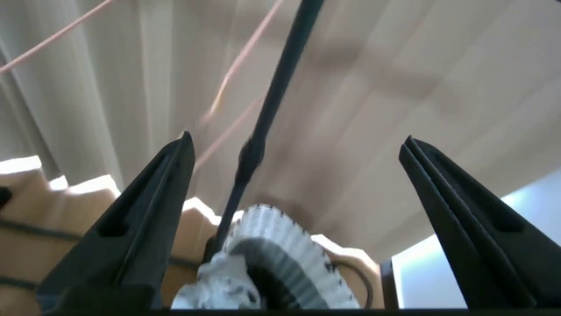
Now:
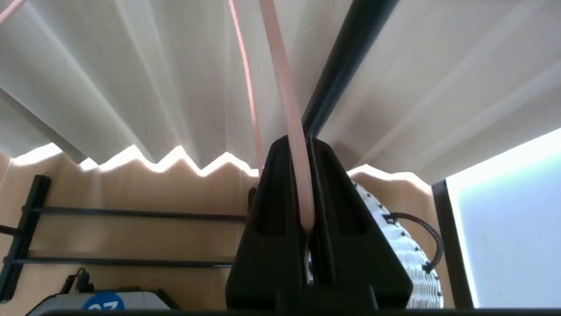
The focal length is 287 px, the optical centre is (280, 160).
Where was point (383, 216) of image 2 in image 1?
[325, 263]
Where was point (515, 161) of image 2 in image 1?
hidden
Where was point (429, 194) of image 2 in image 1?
[377, 274]
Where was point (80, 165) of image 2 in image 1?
[49, 183]
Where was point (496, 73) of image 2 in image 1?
hidden
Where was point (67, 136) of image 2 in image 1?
[52, 151]
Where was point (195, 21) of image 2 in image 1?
[195, 73]
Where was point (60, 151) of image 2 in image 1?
[36, 166]
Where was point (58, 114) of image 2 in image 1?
[53, 128]
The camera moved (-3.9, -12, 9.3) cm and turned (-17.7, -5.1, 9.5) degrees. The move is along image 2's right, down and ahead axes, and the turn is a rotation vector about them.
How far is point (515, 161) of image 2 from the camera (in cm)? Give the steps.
In image 1: hidden, so can't triangulate
Depth by eye ≈ 83.5 cm
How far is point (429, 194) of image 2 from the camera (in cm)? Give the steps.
In image 1: (377, 274)
Lens distortion: small
Without the rotation = (377, 274) rotated by (17.7, 5.1, -9.5) degrees = (409, 164)
Parallax in y = 164 − 194 = -30 px
Pixels from centre = 164 − 160 = 4 px
Depth = (focal length × move down − pixels from centre × move ahead) ÷ parallax = (287 × (-12) − 4 × 9.3) ÷ (-30) = (-3444 − 37.2) ÷ (-30) = -3481.2 ÷ (-30) = 116.0 cm
